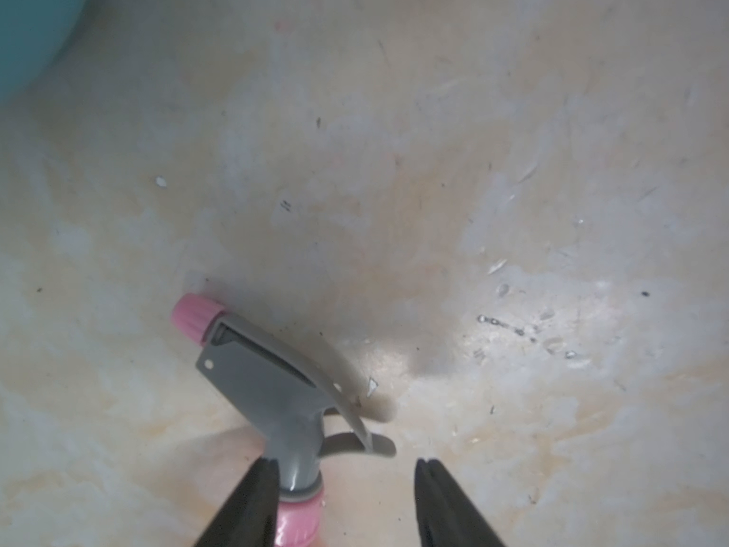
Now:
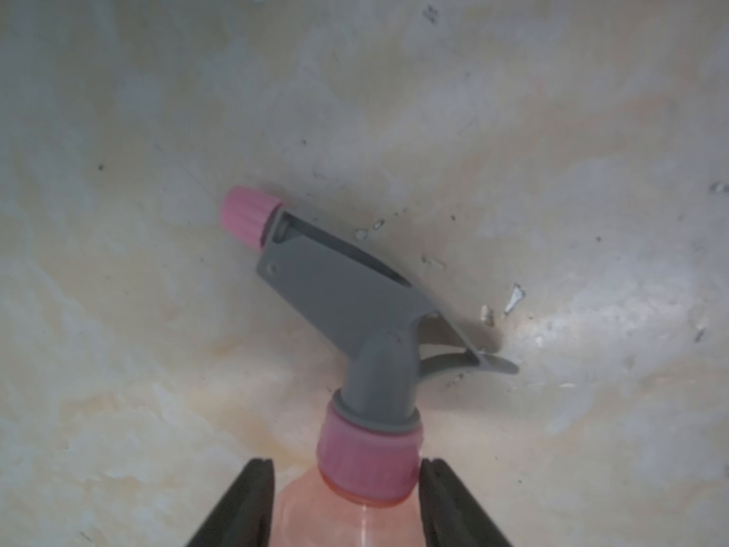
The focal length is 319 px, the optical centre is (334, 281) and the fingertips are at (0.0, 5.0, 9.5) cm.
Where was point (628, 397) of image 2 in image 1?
[458, 453]
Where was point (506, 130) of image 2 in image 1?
[346, 279]
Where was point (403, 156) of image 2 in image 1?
[280, 292]
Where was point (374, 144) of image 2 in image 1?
[258, 283]
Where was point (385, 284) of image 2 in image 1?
[296, 384]
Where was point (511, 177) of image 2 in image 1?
[355, 308]
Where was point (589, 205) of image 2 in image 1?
[408, 327]
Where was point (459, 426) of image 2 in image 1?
[349, 480]
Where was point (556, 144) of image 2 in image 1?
[380, 288]
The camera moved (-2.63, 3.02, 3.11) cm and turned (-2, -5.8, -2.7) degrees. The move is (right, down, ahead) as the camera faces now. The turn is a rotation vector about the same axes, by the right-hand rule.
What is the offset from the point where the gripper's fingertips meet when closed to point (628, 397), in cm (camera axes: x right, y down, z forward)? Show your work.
Same point in image 1: (458, 453)
Lens distortion: small
Without the rotation = (458, 453) rotated by (2, 5.8, 2.7) degrees = (486, 453)
Disparity in x = 486 − 628 = -142 px
Pixels from centre = 486 − 334 = 152 px
Depth = (focal length × move right − pixels from centre × move ahead) / disparity = (319 × (-2.63) − 152 × 3.11) / (-142) = (-838.97 − 472.72) / (-142) = -1311.69 / (-142) = 9.2 cm
Right of the camera ≈ 8.5 cm
Down from the camera ≈ 3.1 cm
Offset = (right, down, depth) − fingertips = (8.5, 3.1, 9.2) − (0.0, 5.0, 9.5) = (8.5, -1.9, -0.3) cm
If I closed now, would that point be between the fingertips? no
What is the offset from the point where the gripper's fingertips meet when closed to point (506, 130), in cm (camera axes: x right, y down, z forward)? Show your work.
Same point in image 1: (346, 279)
Lens distortion: small
Without the rotation = (346, 279) rotated by (2, 5.8, 2.7) degrees = (379, 269)
Disparity in y = 269 − 130 = 139 px
Pixels from centre = 269 − 281 = -12 px
Depth = (focal length × move down − pixels from centre × move ahead) / disparity = (319 × 3.02 − (-12) × 3.11) / 139 = (963.38 − (-37.32)) / 139 = 1000.7 / 139 = 7.2 cm
Right of the camera ≈ 3.9 cm
Down from the camera ≈ -3.2 cm
Offset = (right, down, depth) − fingertips = (3.9, -3.2, 7.2) − (0.0, 5.0, 9.5) = (3.9, -8.2, -2.3) cm
If I closed now, would that point be between the fingertips? no
